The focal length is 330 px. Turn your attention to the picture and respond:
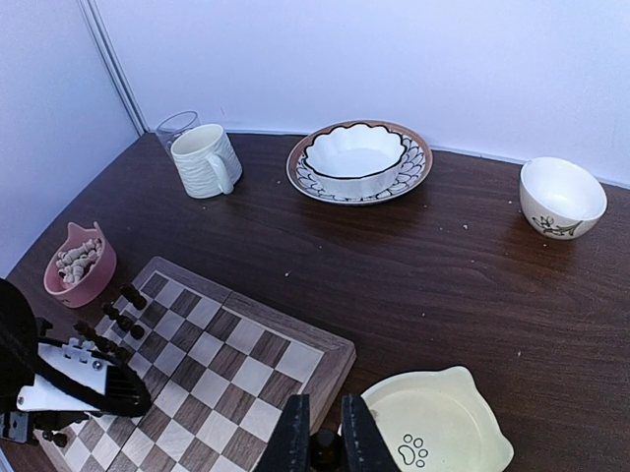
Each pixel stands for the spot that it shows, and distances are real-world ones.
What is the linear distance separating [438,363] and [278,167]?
15.25 inches

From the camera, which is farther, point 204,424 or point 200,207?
point 200,207

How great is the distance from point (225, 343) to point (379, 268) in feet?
0.600

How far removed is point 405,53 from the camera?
445mm

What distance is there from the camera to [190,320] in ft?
1.074

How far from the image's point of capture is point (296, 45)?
50.0 centimetres

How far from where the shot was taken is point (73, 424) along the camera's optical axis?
0.247 meters

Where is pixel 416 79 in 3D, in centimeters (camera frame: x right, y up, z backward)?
(15.0, 23.9, -46.7)

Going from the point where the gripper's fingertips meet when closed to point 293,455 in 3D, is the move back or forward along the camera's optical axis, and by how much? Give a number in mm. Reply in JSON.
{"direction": "back", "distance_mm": 29}

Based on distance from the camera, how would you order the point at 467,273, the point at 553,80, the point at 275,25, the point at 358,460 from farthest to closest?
the point at 275,25 → the point at 553,80 → the point at 467,273 → the point at 358,460

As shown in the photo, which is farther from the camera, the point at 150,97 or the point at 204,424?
the point at 150,97

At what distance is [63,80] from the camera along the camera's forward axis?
0.562 m

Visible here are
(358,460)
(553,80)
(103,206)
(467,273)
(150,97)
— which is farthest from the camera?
(150,97)

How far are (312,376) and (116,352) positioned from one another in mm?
208

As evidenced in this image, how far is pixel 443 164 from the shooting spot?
481 millimetres

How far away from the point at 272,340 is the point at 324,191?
0.721 ft

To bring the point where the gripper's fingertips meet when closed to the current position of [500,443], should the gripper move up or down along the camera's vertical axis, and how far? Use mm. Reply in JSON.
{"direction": "down", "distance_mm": 93}

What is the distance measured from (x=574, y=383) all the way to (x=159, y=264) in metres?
0.487

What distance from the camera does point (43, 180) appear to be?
1.891 ft

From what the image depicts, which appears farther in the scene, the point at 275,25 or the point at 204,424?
the point at 275,25

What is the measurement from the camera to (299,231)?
42.9cm

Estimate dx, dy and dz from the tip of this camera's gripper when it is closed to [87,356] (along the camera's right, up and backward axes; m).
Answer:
(-0.162, -0.030, -0.088)

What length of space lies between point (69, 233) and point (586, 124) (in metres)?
0.836

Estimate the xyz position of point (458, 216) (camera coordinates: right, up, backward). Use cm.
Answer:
(17.7, 2.1, -40.3)

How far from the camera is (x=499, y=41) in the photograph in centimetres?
36.9

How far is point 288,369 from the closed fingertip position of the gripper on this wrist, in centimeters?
19.9

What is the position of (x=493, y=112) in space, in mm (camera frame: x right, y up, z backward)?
(270, 188, -449)
